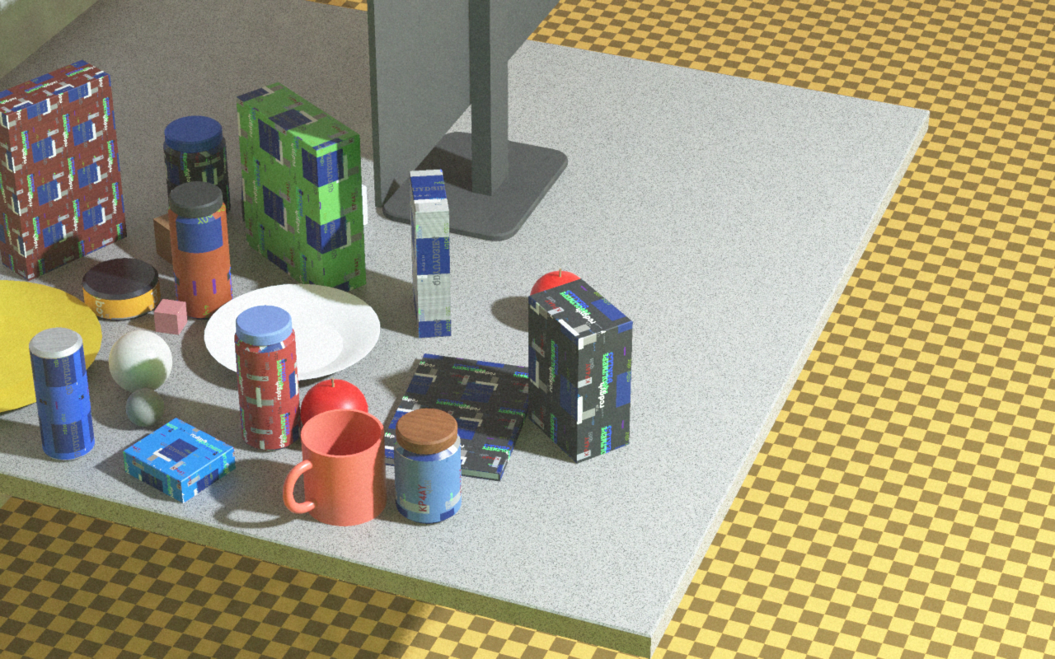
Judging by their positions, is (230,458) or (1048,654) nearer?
(230,458)

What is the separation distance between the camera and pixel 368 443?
94.58 inches

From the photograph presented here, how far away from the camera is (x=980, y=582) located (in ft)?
10.681

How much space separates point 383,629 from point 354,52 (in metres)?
0.770

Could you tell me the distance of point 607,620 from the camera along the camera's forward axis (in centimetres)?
225.2

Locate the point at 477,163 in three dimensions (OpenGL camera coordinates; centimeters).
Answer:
(-5.9, 19.8, -287.1)

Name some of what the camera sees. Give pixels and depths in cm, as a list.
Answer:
- box [302, 188]: 266.0 cm
- jar [196, 154]: 279.5 cm

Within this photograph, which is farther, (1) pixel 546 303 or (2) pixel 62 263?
(2) pixel 62 263

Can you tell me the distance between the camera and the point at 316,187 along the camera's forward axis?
2.632 metres

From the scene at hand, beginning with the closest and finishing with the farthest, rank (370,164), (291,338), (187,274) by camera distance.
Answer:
1. (291,338)
2. (187,274)
3. (370,164)

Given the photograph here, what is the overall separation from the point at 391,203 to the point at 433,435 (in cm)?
60.6

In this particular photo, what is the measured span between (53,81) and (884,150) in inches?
40.33

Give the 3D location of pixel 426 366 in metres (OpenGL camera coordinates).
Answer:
(-0.108, -0.040, -2.585)

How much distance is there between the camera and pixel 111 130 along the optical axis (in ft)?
9.007

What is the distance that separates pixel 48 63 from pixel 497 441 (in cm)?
105.6

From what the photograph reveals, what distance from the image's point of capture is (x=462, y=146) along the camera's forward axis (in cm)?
299.1

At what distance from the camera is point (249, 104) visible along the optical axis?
269.1 centimetres

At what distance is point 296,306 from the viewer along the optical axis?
2.684 metres
